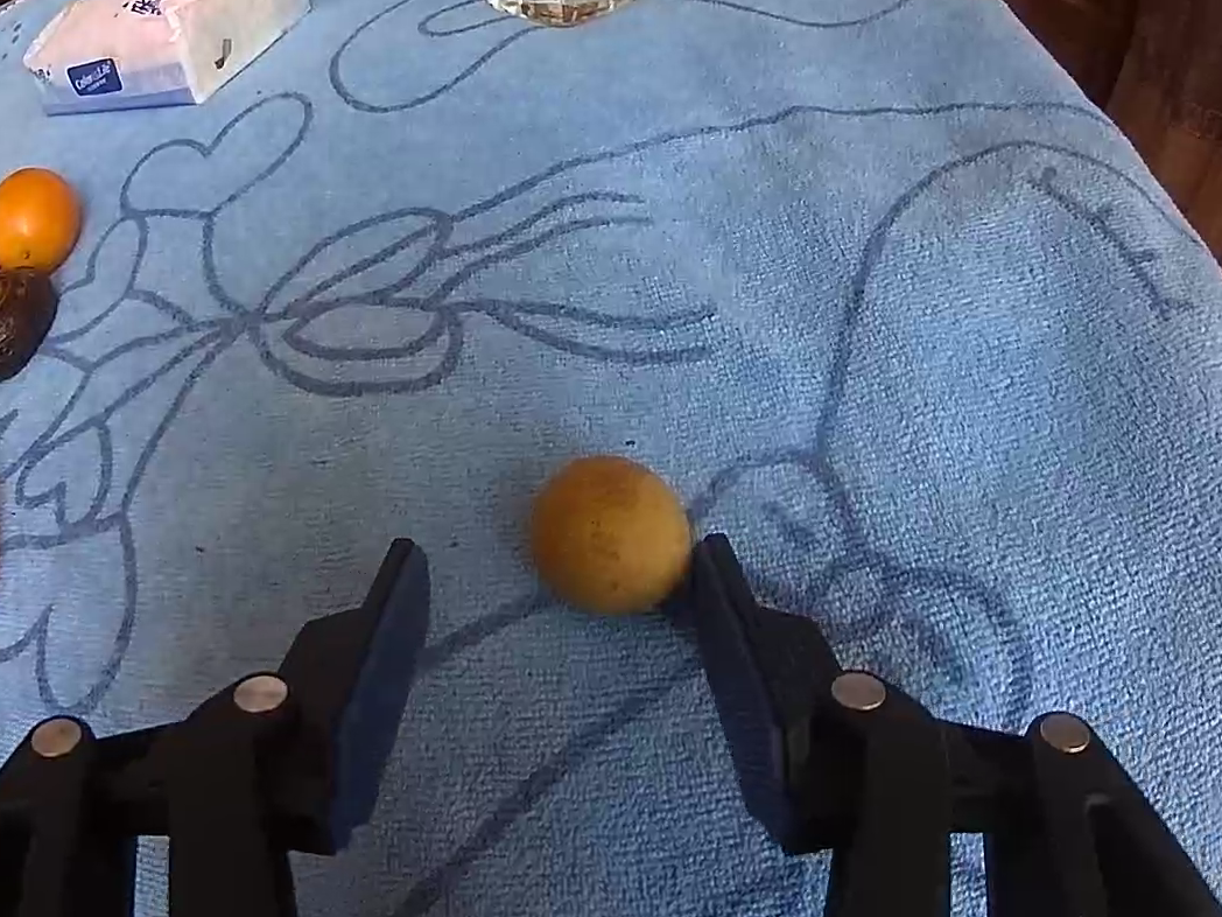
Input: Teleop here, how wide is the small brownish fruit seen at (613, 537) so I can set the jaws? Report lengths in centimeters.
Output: 2.6 centimeters.
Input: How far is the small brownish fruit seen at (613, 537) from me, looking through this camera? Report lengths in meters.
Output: 0.110 meters.
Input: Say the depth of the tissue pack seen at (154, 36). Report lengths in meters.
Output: 0.231 meters.
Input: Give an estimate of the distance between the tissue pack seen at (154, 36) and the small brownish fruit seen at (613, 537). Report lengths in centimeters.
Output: 26.3 centimeters.
